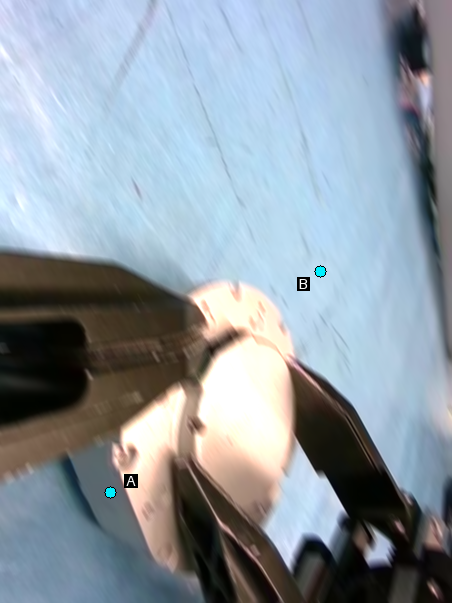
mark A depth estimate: 9.9 cm.
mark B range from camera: 26.8 cm.
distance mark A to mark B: 21.0 cm.
